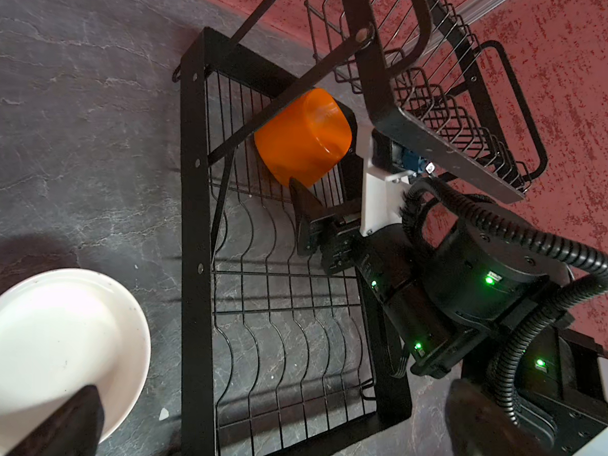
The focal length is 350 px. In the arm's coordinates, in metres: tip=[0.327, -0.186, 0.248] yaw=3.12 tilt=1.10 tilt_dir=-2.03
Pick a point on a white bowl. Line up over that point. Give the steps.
White bowl: at (53, 351)
Going straight down, the gripper lands at: (59, 399)
Gap right in the image ~ -0.012 m
Gap up in the image ~ 0.030 m
Image right, in the arm's axes = (cos(yaw), sin(yaw)) = (cos(3.12), sin(3.12)) = (-1.000, 0.022)
Image up, in the arm's axes = (-sin(yaw), cos(yaw)) = (-0.022, -1.000)
Move = gap right * image right + gap up * image up = -0.012 * (-1.000, 0.022) + 0.030 * (-0.022, -1.000) = (0.011, -0.030) m
New position = tip + move = (0.327, -0.186) + (0.011, -0.030) = (0.338, -0.216) m
Distance to move = sqrt(0.011**2 + (-0.030)**2) = 0.032 m
Lined up already (within 0.02 m)? 0.032 >= 0.02, so no
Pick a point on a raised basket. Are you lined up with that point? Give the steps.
Raised basket: at (369, 74)
Going straight down, the gripper lands at: (59, 399)
Gap right in the image ~ 0.073 m
Gap up in the image ~ 0.159 m
Image right, in the arm's axes = (cos(yaw), sin(yaw)) = (cos(3.12), sin(3.12)) = (-1.000, 0.022)
Image up, in the arm's axes = (-sin(yaw), cos(yaw)) = (-0.022, -1.000)
Move = gap right * image right + gap up * image up = 0.073 * (-1.000, 0.022) + 0.159 * (-0.022, -1.000) = (-0.076, -0.157) m
New position = tip + move = (0.327, -0.186) + (-0.076, -0.157) = (0.251, -0.343) m
Distance to move = sqrt((-0.076)**2 + (-0.157)**2) = 0.174 m
Lined up (within 0.02 m)? 0.174 >= 0.02, so no
